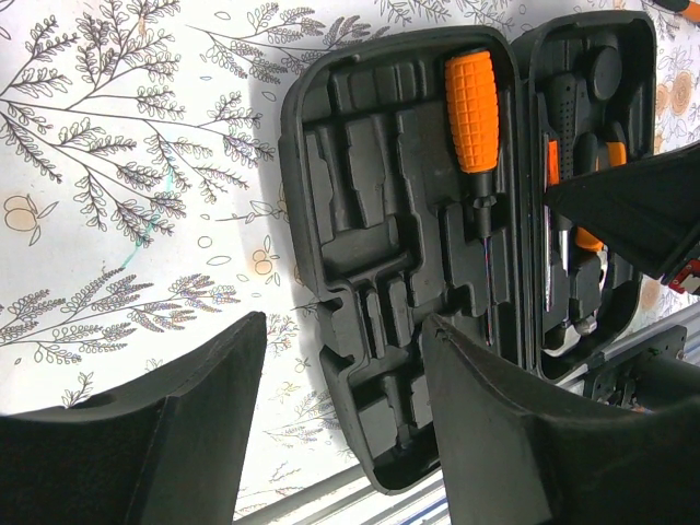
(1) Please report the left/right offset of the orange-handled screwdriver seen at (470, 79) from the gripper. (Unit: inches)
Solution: Right 2.6 inches
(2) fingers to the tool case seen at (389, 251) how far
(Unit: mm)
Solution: 100 millimeters
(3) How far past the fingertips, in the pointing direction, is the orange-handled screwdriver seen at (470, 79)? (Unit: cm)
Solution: 13.5 centimeters
